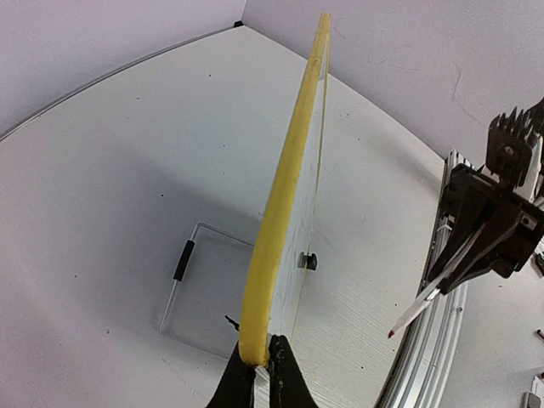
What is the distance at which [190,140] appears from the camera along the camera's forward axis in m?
0.461

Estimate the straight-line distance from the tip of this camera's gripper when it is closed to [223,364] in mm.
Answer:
251

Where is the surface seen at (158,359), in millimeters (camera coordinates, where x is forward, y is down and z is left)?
(277, 181, 120)

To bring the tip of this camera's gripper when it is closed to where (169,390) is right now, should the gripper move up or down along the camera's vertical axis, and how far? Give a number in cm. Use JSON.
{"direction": "down", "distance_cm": 16.1}

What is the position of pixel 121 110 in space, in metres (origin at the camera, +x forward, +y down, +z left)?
(0.456, -0.157, 0.254)

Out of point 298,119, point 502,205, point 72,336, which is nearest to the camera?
point 298,119

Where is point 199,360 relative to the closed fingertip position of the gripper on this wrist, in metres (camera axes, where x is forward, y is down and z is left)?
(0.197, 0.134, 0.075)

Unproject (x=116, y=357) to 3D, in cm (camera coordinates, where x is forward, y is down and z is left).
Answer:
(26.3, 17.8, 16.6)

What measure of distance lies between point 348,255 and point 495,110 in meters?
0.560

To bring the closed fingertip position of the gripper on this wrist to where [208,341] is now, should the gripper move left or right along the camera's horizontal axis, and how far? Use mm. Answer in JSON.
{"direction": "left", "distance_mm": 66}

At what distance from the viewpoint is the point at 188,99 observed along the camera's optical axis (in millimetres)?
516

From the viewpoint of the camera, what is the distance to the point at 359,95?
71.5 centimetres

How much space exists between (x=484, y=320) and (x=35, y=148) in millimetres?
871

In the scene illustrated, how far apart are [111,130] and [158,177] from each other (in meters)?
0.129

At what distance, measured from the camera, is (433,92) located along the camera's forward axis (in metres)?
0.627

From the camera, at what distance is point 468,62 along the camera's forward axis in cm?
52.6

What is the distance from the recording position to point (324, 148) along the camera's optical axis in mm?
545

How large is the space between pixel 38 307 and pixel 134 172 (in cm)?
23.3

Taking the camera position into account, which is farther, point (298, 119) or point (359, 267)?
point (359, 267)

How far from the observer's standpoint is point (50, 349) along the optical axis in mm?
237

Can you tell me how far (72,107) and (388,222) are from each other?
61.2 centimetres

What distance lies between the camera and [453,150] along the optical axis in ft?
2.232

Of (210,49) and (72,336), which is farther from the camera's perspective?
(210,49)

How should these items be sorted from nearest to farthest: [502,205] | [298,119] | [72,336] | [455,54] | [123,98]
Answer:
[298,119], [502,205], [72,336], [123,98], [455,54]

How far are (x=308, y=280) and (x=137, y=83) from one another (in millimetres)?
474

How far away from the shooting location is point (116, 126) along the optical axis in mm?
433

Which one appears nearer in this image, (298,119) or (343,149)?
(298,119)
